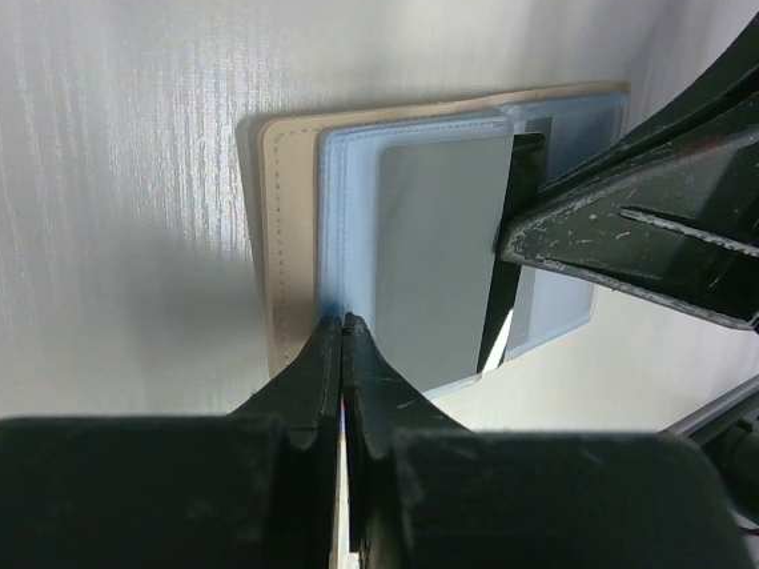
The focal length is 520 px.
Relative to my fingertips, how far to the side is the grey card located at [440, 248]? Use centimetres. 2.9 to the right
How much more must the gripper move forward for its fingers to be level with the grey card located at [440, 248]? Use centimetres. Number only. 2.2
